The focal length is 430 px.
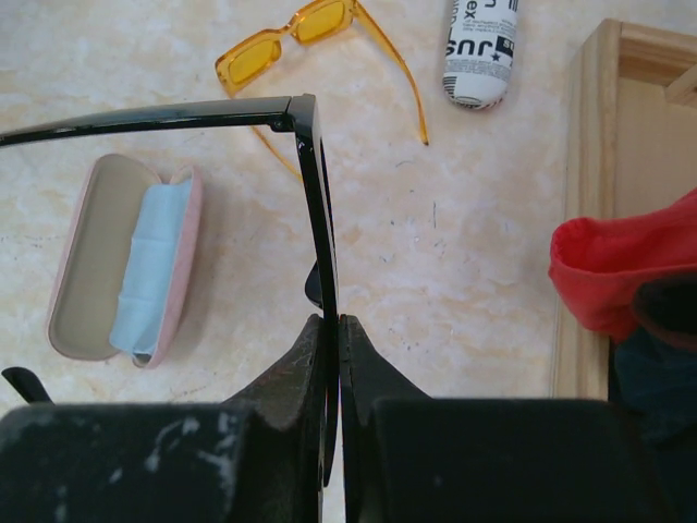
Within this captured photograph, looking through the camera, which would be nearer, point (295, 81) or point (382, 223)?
point (382, 223)

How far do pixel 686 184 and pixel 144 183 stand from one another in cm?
49.7

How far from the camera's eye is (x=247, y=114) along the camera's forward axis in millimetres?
103

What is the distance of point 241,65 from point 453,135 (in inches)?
7.94

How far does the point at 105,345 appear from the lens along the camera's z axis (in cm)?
32.7

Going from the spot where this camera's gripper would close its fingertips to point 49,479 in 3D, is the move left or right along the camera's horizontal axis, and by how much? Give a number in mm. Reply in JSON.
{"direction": "left", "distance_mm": 18}

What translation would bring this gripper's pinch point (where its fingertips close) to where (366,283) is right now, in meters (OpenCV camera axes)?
(0.019, -0.004, 0.216)

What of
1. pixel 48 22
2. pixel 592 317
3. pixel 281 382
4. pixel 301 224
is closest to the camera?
pixel 281 382

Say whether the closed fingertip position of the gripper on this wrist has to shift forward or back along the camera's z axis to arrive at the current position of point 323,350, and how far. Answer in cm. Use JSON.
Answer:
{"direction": "back", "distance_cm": 3.7}

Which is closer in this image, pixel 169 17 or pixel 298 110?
pixel 298 110

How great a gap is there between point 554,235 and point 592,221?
0.022m

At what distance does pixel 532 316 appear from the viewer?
14.47 inches

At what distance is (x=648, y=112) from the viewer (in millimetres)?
413

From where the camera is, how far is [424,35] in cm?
42.1

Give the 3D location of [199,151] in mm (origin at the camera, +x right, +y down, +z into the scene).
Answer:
(-133, -101, 380)

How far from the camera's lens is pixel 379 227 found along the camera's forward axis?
37.6 centimetres

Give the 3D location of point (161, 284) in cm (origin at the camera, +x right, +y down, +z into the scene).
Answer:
(-14.8, 1.6, 33.6)

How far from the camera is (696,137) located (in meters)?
0.412

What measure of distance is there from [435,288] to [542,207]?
129 mm

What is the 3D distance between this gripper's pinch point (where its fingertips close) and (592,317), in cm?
19.7

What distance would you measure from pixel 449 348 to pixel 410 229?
10.7cm

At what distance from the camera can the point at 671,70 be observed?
39.9 centimetres

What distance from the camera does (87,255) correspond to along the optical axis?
31.7cm

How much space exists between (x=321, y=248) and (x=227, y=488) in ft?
0.265

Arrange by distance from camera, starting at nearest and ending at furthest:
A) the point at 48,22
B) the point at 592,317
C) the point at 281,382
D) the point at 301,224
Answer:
1. the point at 281,382
2. the point at 592,317
3. the point at 301,224
4. the point at 48,22

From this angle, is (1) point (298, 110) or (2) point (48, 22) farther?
(2) point (48, 22)

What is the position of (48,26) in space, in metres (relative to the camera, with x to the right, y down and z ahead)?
(-0.282, -0.224, 0.397)
